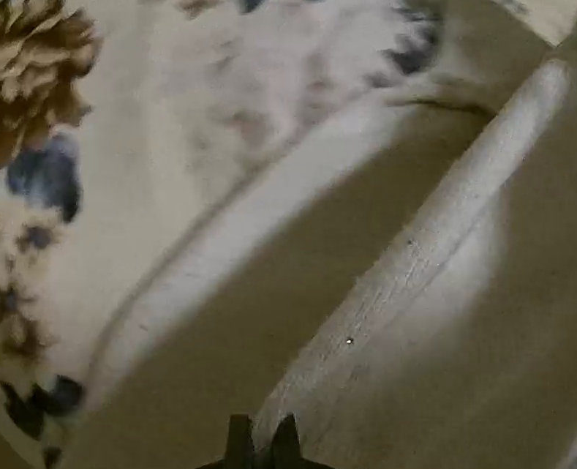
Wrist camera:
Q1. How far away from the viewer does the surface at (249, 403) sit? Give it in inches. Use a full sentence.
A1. From the lens, the surface at (249, 403) is about 8.1in away.

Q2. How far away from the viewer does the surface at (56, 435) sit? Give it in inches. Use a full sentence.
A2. From the lens, the surface at (56, 435) is about 7.7in away.

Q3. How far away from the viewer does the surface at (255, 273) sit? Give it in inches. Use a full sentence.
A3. From the lens, the surface at (255, 273) is about 9.2in away.

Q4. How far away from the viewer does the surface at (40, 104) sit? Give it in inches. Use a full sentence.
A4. From the lens, the surface at (40, 104) is about 10.4in away.

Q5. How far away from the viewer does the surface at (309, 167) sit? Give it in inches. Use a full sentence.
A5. From the lens, the surface at (309, 167) is about 10.2in away.

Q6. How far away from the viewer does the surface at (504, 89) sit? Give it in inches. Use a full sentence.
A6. From the lens, the surface at (504, 89) is about 11.8in away.

